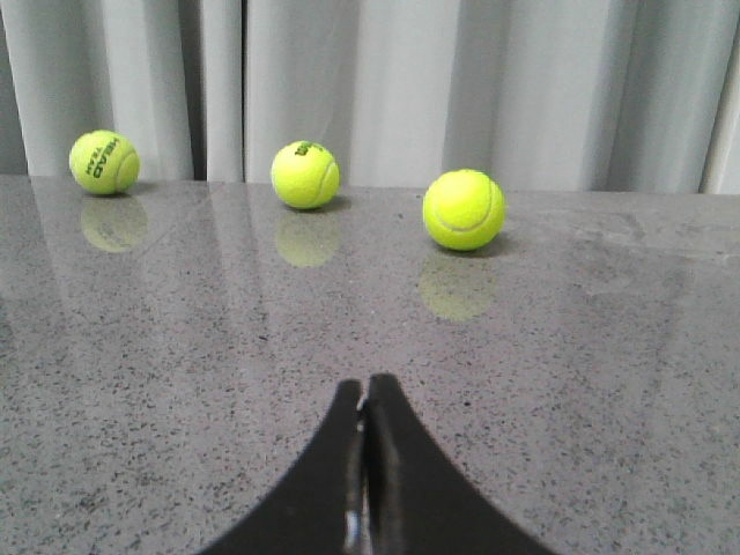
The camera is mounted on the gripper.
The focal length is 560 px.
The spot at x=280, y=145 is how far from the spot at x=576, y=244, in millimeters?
357 mm
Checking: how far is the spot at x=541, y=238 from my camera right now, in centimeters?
50 cm
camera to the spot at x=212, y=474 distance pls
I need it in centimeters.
23 cm
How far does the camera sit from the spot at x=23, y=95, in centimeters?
64 cm
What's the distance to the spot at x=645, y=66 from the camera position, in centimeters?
64 cm
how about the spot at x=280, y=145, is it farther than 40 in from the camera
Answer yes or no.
no
